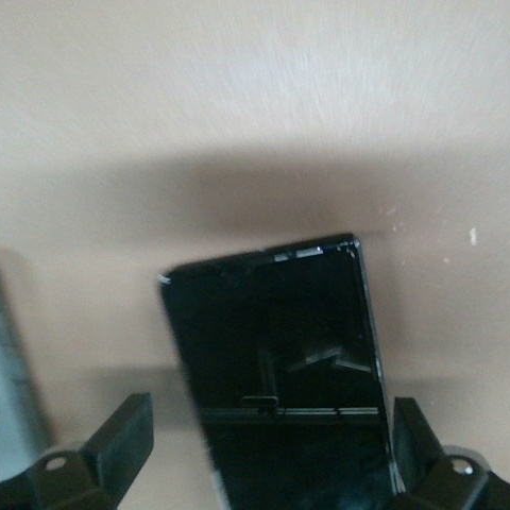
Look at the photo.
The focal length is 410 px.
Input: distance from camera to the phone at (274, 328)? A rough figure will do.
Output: 6 inches
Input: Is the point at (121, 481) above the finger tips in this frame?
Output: no
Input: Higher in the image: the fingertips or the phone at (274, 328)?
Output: the phone at (274, 328)
